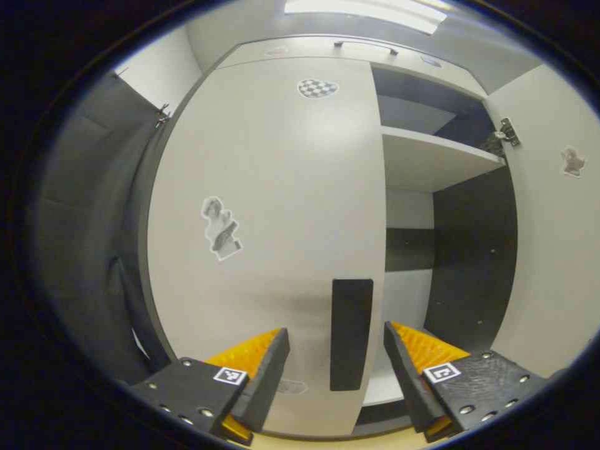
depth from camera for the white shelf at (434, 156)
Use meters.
About 0.252 meters.

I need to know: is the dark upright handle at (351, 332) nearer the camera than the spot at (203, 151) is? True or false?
True.

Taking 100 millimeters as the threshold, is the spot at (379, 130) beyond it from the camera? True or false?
True.

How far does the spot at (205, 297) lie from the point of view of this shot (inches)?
About 7.1 inches.

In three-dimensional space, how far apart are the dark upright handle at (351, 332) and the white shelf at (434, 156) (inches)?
About 12.2 inches.

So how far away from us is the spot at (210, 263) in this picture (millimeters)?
About 182 millimeters.

